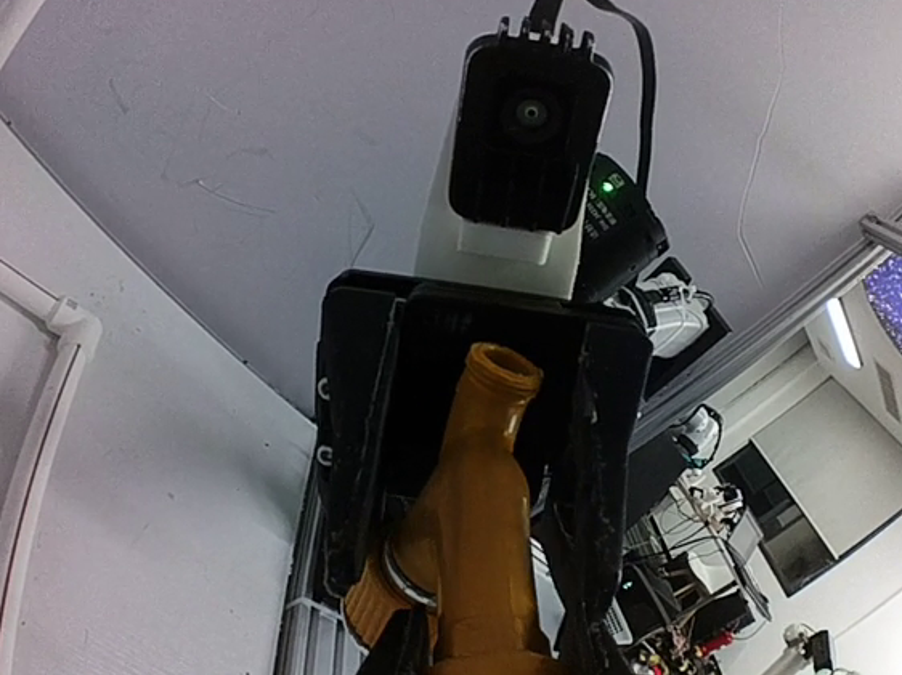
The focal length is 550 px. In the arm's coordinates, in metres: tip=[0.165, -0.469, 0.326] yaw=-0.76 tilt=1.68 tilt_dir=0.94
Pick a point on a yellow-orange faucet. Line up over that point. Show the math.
Yellow-orange faucet: pixel (458, 557)
Going straight down, the gripper lands: below the picture
Offset right in the picture ≈ -0.016 m
Offset up in the picture ≈ 0.003 m
Picture right, in the arm's axes = (cos(yaw), sin(yaw)) = (cos(-0.76), sin(-0.76)) = (0.725, -0.689)
Picture up, in the arm's axes = (-sin(yaw), cos(yaw)) = (0.689, 0.725)
Move = offset right · picture right + offset up · picture up = -0.016 · (0.725, -0.689) + 0.003 · (0.689, 0.725) = (-0.010, 0.013) m
Goal = tip + move = (0.165, -0.469) + (-0.010, 0.013) = (0.155, -0.456) m
Length of the move = √((-0.010)² + 0.013²) = 0.016 m
Lined up to begin with (within 0.02 m)? 0.016 < 0.02, so yes
